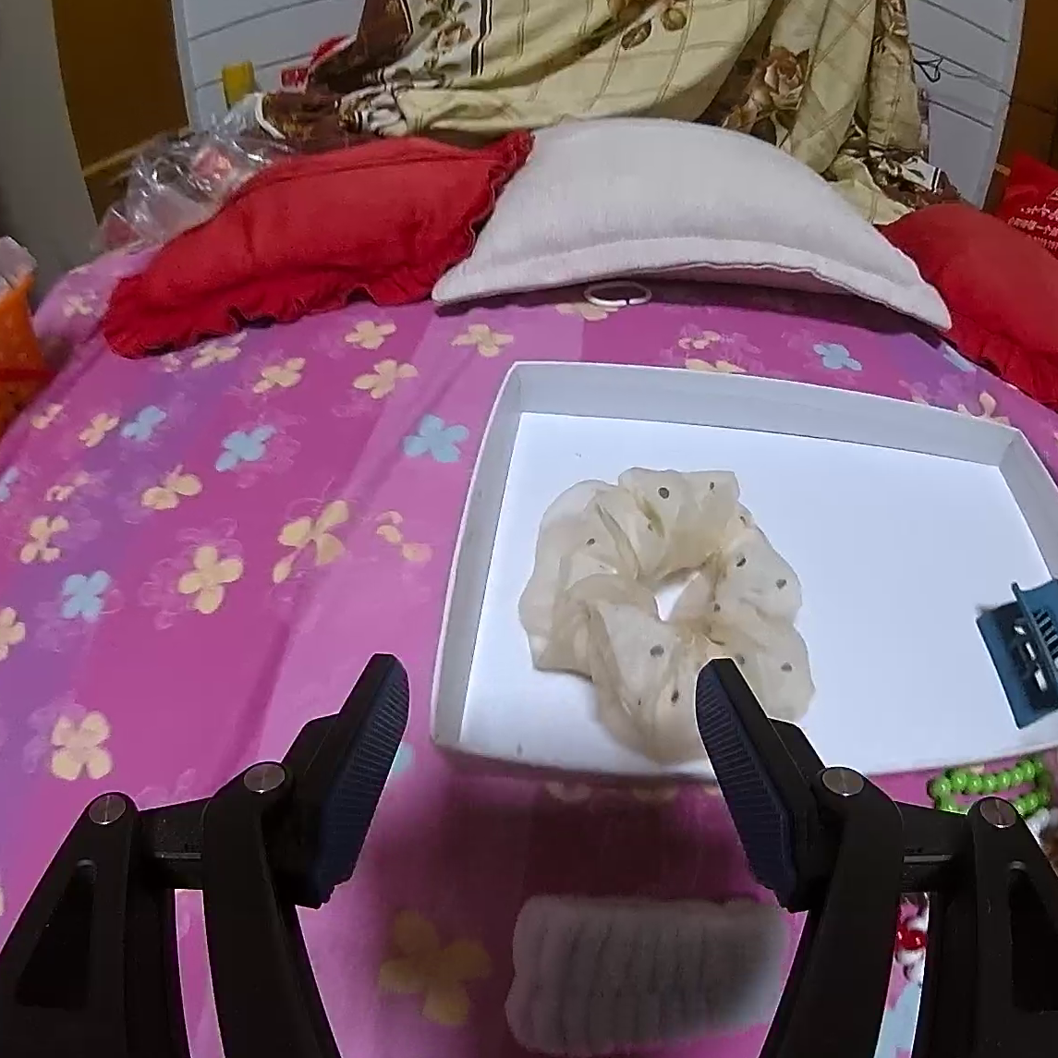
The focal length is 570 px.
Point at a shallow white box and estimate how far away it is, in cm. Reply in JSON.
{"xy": [904, 515], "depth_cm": 27.2}
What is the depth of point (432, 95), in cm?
63.7
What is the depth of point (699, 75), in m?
0.595
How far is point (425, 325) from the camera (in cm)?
38.6
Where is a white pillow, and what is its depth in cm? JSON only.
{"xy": [626, 193], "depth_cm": 37.2}
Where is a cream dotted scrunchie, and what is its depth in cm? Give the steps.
Pixel: (611, 543)
Opposite edges: (531, 652), (795, 574)
Size in pixels = sqrt((795 - 531)^2 + (652 - 574)^2) = 275 px
True size: about 10.6 cm
Depth = focal length * true size / size in pixels = 570 * 10.6 / 275 = 22.0 cm
